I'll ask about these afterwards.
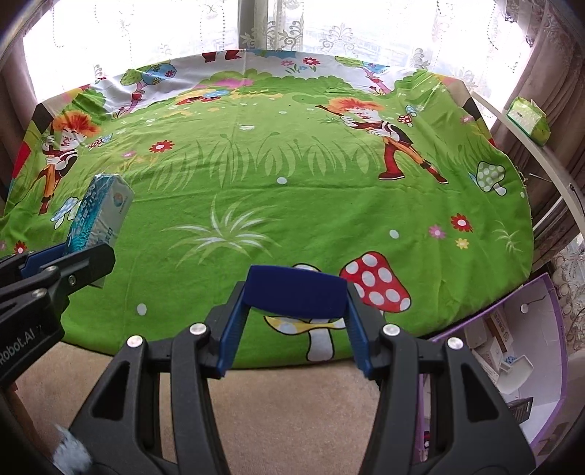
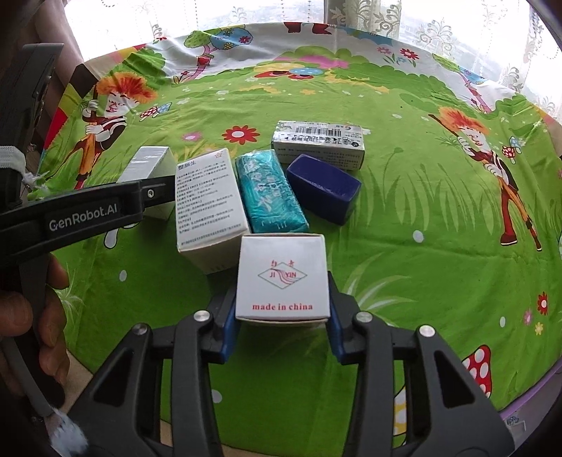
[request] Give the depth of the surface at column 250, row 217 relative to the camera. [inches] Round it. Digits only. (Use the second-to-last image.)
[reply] 8
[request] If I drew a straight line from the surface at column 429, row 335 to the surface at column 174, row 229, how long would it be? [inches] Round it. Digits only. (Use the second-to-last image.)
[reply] 9
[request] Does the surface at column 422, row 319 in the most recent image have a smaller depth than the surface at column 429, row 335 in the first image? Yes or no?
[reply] yes
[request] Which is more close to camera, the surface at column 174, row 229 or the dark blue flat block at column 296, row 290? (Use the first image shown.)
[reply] dark blue flat block at column 296, row 290
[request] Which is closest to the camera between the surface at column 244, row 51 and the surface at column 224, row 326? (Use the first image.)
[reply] surface at column 224, row 326
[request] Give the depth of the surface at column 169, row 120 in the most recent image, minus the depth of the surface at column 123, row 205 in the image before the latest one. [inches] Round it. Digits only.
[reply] 5
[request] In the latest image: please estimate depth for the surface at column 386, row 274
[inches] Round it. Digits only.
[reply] 5
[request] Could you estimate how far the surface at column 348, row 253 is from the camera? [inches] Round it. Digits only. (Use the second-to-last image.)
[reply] 7
